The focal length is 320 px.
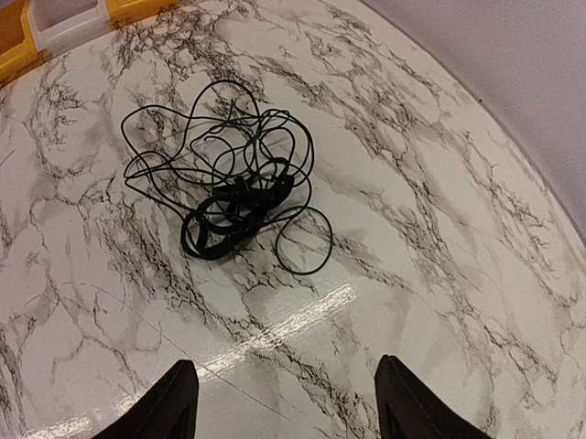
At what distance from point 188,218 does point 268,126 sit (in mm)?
128

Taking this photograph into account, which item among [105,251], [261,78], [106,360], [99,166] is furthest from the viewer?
[261,78]

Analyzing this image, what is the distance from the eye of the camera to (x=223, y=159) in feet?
0.93

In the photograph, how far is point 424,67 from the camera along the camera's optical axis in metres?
0.38

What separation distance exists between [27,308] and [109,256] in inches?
3.76

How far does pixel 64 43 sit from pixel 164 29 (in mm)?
156

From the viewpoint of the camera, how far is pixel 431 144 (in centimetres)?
31.6

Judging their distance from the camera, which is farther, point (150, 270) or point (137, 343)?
point (150, 270)

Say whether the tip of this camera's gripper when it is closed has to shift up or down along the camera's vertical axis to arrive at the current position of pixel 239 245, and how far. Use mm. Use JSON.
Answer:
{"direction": "up", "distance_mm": 29}

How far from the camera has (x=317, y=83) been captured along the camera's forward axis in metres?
0.34

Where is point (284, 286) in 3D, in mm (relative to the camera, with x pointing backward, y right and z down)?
(-237, -1, 53)

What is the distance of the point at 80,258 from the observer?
229 mm

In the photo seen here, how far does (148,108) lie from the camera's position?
1.000ft

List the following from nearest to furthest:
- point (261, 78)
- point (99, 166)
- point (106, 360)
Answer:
point (106, 360), point (99, 166), point (261, 78)

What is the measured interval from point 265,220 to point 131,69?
0.27 metres

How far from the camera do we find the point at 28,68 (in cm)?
33.3

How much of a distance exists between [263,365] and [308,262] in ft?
0.28

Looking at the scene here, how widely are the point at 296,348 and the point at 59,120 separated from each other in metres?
0.35

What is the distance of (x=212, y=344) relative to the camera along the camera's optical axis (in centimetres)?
21.3

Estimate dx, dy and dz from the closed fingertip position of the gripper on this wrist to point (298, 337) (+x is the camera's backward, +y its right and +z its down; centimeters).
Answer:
(-12.8, 0.9, 3.7)

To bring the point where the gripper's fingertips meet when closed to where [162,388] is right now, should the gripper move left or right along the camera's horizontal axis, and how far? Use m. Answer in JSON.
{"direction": "left", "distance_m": 0.034}

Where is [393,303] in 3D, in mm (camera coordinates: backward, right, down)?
(-238, 87, 69)

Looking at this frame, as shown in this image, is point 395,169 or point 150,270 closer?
point 150,270

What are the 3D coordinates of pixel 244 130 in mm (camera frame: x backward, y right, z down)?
(-299, -40, -85)

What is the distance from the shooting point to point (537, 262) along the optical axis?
0.871 ft

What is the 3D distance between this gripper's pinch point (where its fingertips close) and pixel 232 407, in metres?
0.14

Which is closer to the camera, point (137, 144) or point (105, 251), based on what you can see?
point (105, 251)
